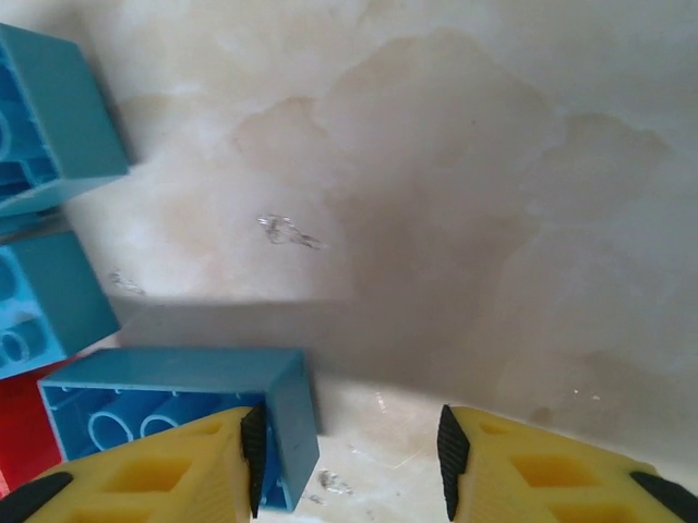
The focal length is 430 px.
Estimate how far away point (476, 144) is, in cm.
8.7
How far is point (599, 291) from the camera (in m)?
0.089
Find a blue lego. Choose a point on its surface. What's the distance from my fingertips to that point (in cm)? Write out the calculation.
Where the fingertips would meet: at (352, 428), depth ≈ 9.3 cm
Blue lego: at (55, 305), depth ≈ 10.9 cm
Forward = object depth − fingertip depth = 10.9 − 9.3 = 1.6 cm
Right of the fingertips ≈ -7.6 cm
Down from the fingertips ≈ -2.5 cm
Total distance = √(forward² + right² + down²) = √(1.6² + (-7.6)² + (-2.5)²) = 8.2 cm
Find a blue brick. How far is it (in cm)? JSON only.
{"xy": [61, 149], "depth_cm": 8.9}
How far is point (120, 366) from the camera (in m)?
0.111
